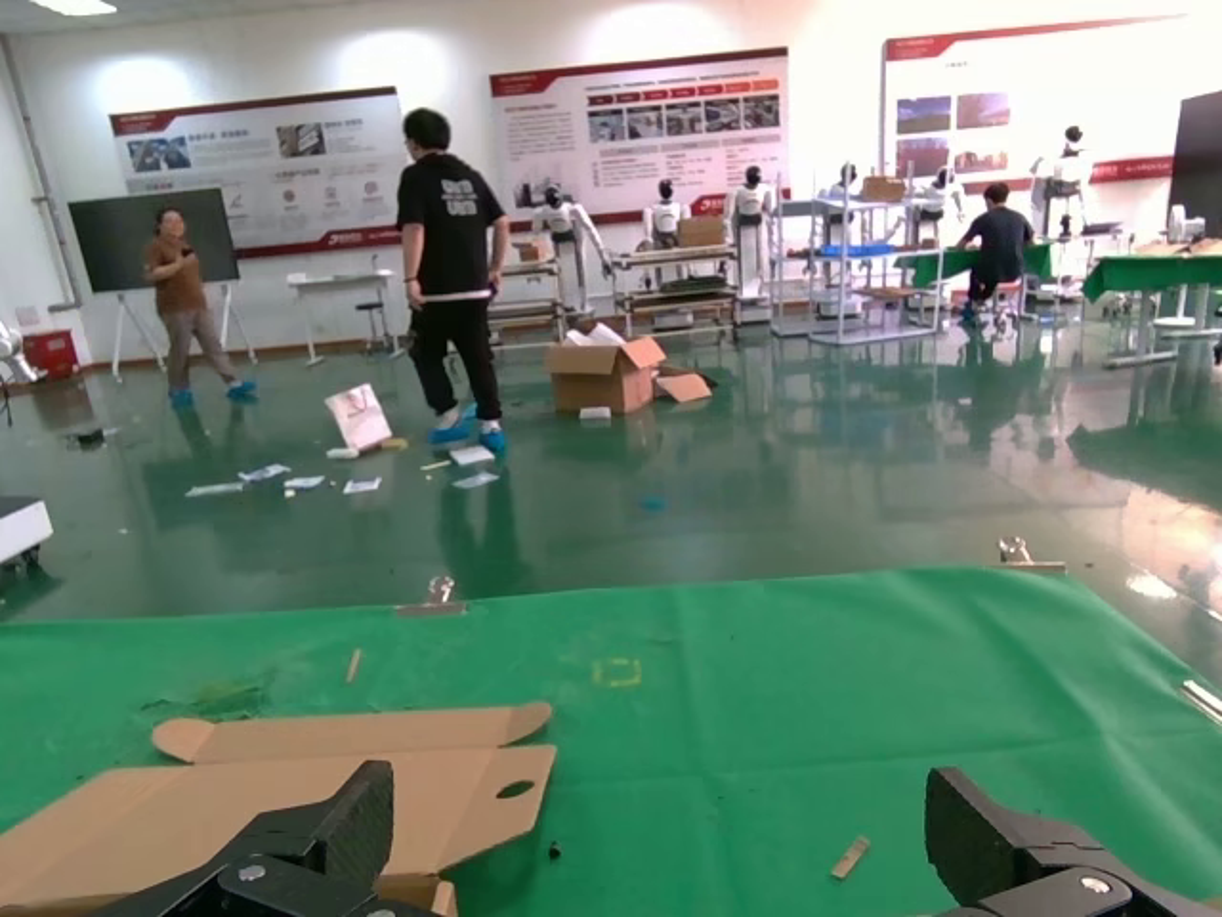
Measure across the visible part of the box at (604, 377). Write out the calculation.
Physical size ≈ 60.7 cm
Opposite edges: (551, 382), (652, 374)
Size in the image = √((652 − 551)² + (382 − 374)²) = 101 px
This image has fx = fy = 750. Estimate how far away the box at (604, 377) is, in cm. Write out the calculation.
Distance from the camera = focal length × physical size / size in the image = 750 × 60.7 / 101 = 450.7 cm
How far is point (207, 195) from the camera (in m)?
6.70
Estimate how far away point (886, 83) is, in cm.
662.5
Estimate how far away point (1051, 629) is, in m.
0.63
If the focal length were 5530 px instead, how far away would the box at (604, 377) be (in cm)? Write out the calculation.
Distance from the camera = focal length × physical size / size in the image = 5530 × 60.7 / 101 = 3323.5 cm
